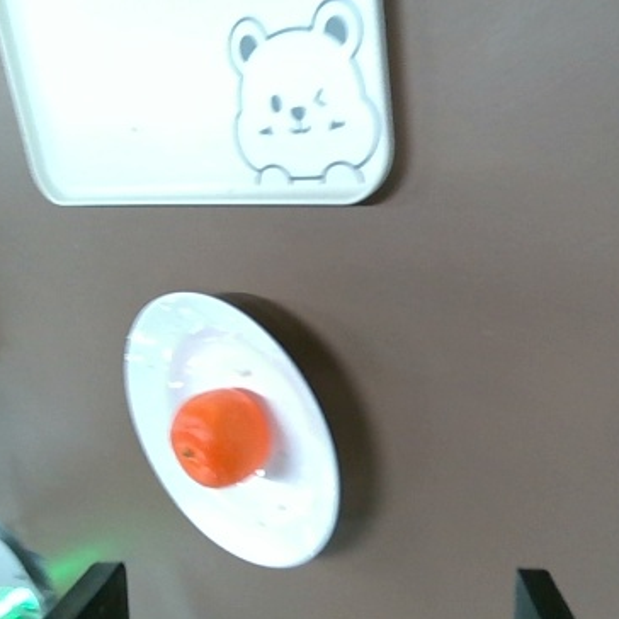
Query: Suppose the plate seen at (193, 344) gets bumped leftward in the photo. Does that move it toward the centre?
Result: no
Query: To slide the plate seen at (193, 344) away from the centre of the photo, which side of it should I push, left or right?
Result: right
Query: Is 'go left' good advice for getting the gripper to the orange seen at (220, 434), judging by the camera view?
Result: yes
